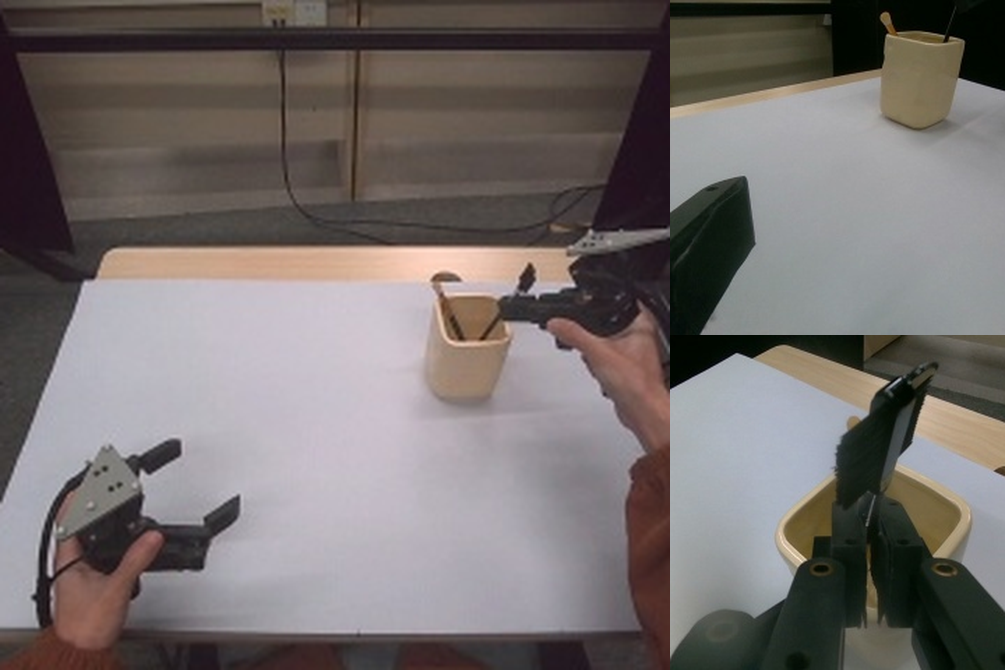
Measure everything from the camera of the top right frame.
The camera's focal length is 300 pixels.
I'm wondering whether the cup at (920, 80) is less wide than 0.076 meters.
no
